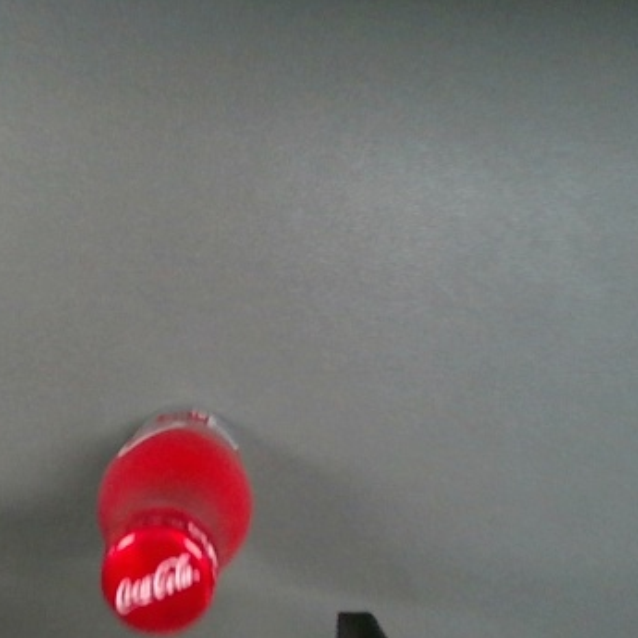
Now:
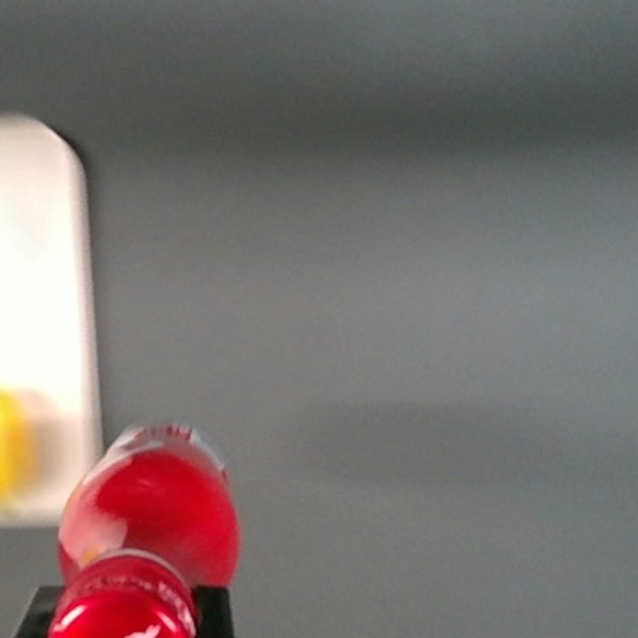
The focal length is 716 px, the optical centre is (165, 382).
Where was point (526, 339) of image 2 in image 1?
[451, 224]
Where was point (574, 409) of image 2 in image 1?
[513, 339]
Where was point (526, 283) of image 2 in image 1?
[457, 144]
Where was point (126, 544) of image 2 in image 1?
moved
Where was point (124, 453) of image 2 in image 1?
moved
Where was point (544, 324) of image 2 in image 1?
[479, 207]
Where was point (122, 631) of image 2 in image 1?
moved
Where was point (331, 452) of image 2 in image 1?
[155, 352]
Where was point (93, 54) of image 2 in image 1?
out of view
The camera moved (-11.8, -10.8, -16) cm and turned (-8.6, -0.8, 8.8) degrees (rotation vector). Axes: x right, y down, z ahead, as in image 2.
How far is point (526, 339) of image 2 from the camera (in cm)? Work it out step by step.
In image 1: (451, 224)
Lens distortion: small
With the camera's turn undone = (451, 224) rotated by (8.6, 0.8, -8.8) degrees = (440, 59)
Parallax in y = 59 − 339 = -280 px
Pixels from centre = 59 − 382 = -323 px
Depth = (focal length × move down − pixels from centre × move ahead) ÷ parallax = (716 × (-10.8) − (-323) × (-16)) ÷ (-280) = (-7732.8 − 5168) ÷ (-280) = -12900.8 ÷ (-280) = 46.1 cm
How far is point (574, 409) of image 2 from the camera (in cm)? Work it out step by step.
In image 1: (513, 339)
Lens distortion: small
With the camera's turn undone = (513, 339) rotated by (8.6, 0.8, -8.8) degrees = (515, 173)
Parallax in y = 173 − 409 = -236 px
Pixels from centre = 173 − 382 = -209 px
Depth = (focal length × move down − pixels from centre × move ahead) ÷ parallax = (716 × (-10.8) − (-209) × (-16)) ÷ (-236) = (-7732.8 − 3344) ÷ (-236) = -11076.8 ÷ (-236) = 46.9 cm
